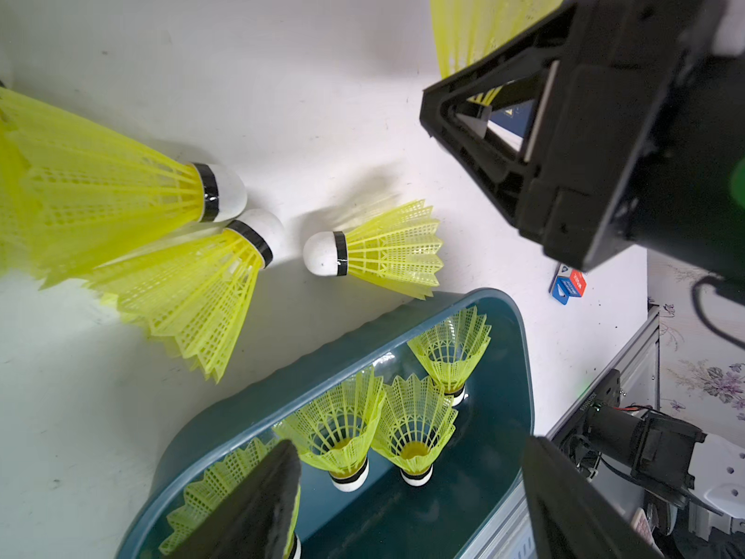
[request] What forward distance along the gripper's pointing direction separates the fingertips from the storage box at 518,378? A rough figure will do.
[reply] 13 cm.
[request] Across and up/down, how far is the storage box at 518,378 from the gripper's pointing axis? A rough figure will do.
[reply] Right: 8 cm; down: 10 cm.
